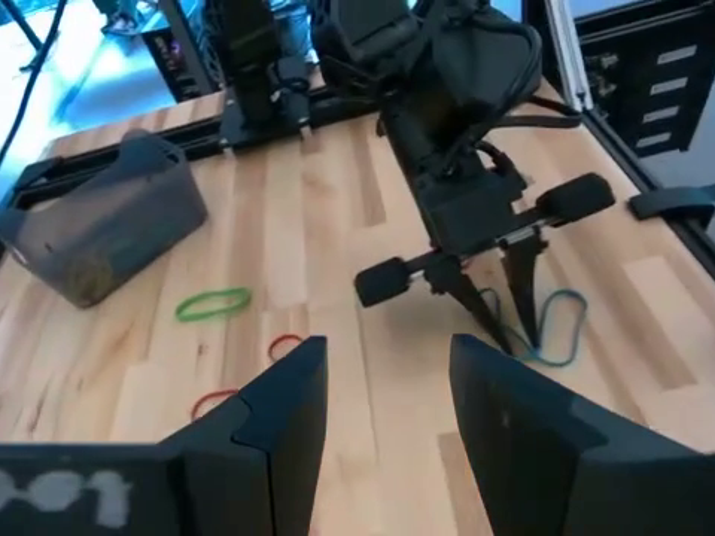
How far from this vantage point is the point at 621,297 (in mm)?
380

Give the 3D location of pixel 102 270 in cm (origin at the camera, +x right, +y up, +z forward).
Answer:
(-26.5, -0.2, 49.3)

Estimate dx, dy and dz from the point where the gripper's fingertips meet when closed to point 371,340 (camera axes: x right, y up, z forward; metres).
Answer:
(0.003, -0.040, 0.293)

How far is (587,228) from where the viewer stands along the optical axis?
43.4cm

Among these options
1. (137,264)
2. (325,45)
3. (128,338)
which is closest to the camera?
(325,45)

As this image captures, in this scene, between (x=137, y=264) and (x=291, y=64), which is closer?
(x=137, y=264)

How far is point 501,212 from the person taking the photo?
0.983 feet

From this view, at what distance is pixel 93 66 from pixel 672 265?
416.0cm

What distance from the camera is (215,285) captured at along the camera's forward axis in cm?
48.8

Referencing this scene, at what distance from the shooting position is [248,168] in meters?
0.620

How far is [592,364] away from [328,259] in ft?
0.814

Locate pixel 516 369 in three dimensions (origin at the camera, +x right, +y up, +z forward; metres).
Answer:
(0.028, -0.018, 0.087)

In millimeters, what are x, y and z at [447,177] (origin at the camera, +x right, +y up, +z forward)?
(60, 60, 326)

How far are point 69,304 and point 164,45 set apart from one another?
219.9 cm

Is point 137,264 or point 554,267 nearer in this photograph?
point 554,267

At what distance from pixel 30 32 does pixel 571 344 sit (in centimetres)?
527.9

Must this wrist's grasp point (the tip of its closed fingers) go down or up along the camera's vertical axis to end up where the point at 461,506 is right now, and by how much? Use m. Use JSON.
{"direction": "down", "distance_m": 0.131}

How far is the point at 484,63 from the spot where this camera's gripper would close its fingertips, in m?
0.224

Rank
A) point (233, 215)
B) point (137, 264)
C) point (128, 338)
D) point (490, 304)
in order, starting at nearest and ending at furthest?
point (490, 304)
point (128, 338)
point (137, 264)
point (233, 215)

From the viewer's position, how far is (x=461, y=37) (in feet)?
0.915

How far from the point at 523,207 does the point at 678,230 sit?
12.8cm

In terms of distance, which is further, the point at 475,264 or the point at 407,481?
the point at 475,264

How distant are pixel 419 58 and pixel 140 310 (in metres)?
0.364

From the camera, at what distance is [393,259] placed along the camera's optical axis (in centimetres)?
35.5

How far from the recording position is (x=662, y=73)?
2.119 ft

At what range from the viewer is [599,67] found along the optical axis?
639 mm

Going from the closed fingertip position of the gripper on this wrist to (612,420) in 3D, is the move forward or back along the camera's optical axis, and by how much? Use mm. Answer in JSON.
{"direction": "back", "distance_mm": 42}
